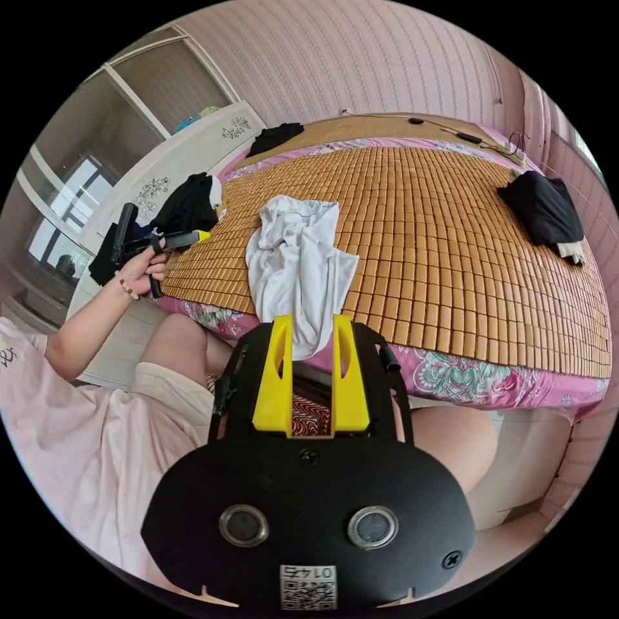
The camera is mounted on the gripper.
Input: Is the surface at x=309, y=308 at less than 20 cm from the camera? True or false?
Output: false
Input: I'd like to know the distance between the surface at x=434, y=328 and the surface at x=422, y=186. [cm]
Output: 41.8 cm
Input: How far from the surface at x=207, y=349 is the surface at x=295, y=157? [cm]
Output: 97.6 cm
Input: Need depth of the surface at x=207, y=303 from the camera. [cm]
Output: 45.4 cm
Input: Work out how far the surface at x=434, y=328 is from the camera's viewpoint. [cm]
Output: 25.0 cm
